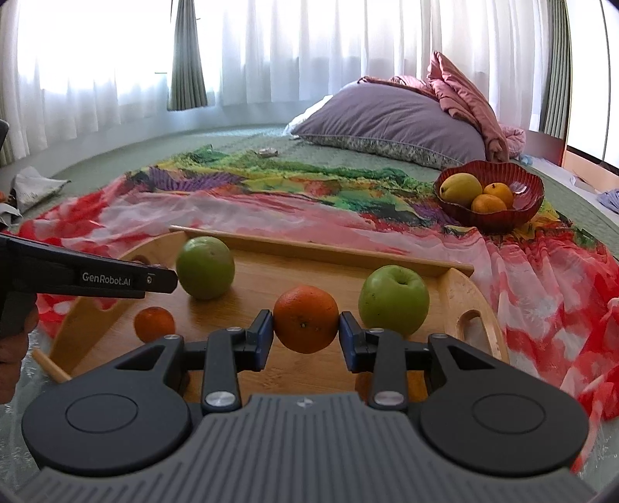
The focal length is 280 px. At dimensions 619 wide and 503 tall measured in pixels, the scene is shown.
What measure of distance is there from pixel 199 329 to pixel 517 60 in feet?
6.00

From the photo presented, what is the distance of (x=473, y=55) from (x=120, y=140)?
76.47 inches

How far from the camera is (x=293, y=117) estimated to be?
1555 millimetres

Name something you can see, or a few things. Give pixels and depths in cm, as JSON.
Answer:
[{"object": "purple pillow", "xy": [390, 124], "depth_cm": 80.3}, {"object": "tray", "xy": [470, 294], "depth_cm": 22.6}, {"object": "small orange", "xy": [154, 323], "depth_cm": 19.6}, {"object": "red bowl", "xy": [520, 201], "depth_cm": 40.4}]

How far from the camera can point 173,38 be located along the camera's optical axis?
1.21 m

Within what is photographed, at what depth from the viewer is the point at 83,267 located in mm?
110

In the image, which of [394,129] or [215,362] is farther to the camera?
[394,129]

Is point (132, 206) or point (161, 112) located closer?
point (132, 206)

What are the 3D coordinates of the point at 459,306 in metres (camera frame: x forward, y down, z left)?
(0.228, 0.054, -0.136)

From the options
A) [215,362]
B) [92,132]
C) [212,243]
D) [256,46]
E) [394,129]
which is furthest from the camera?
[256,46]

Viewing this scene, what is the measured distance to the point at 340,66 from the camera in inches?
52.82

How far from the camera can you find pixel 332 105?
3.064ft

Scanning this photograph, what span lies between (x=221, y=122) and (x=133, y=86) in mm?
636

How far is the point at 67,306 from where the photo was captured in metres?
0.24

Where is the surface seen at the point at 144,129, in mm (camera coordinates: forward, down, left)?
(1354, -661, 917)

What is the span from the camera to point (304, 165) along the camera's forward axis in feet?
2.14

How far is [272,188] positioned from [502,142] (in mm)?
770

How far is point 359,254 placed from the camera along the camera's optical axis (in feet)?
0.99
